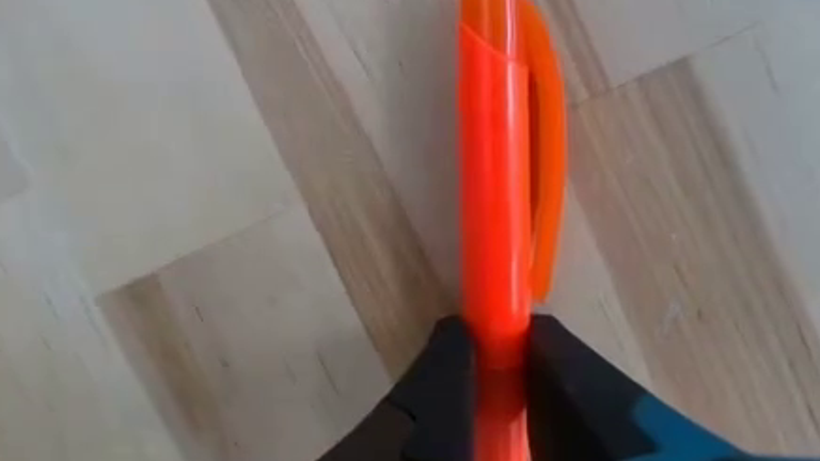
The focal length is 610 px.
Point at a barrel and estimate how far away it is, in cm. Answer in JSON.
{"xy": [499, 324], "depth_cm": 9.3}
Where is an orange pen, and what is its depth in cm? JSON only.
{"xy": [499, 145], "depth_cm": 8.9}
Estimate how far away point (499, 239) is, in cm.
9.1
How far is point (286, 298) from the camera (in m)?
0.10
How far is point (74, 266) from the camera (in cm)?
10.2
